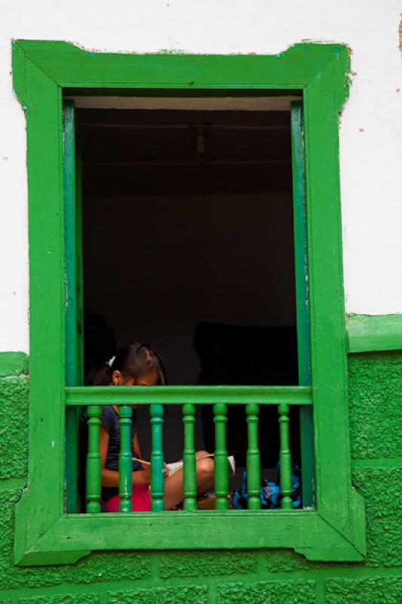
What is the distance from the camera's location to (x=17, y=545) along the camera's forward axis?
3967 mm

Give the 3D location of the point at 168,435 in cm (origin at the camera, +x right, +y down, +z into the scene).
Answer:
(-24, 97, 724)

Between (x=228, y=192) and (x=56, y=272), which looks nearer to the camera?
(x=56, y=272)

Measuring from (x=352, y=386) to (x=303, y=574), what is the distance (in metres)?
0.80

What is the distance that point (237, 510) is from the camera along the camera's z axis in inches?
160

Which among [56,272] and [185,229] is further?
[185,229]

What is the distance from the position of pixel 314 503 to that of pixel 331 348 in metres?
0.65

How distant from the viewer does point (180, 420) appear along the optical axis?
7297 millimetres

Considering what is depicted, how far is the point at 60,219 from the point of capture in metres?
4.12

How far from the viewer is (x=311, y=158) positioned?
4.22 meters

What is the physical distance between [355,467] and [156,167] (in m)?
3.39

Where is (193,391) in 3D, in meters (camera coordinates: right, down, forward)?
(-0.03, 0.37, 4.08)

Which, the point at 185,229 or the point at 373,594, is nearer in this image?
the point at 373,594

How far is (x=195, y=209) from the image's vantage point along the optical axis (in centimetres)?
756

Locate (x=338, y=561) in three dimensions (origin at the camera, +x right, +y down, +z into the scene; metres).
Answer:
(0.56, 1.06, 4.05)

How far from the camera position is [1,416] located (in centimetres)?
403

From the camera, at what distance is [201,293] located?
24.7 ft

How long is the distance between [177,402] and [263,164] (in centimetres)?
318

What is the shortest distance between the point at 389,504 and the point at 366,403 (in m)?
0.43

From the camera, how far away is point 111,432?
4.44 m

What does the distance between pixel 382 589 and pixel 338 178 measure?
172 cm
